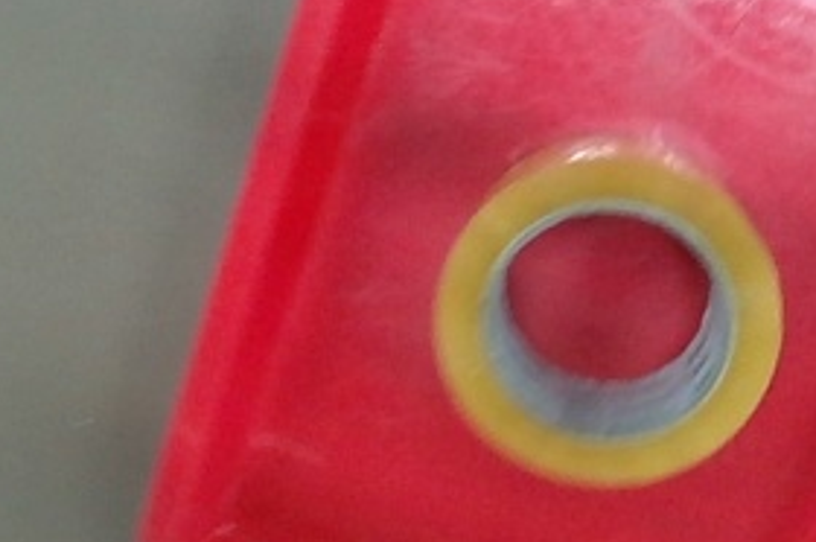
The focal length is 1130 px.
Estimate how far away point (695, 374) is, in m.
0.392
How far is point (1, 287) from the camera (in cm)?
43.7
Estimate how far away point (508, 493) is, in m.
0.438
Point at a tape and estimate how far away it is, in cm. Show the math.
Pixel: (578, 429)
Edge pixels: (507, 457), (713, 182)
Apparent span = sqrt((713 - 507)^2 + (457 - 182)^2) = 344 px
True span: about 11.4 cm
Depth = focal length * true span / apparent span = 1130 * 11.4 / 344 = 37.4 cm
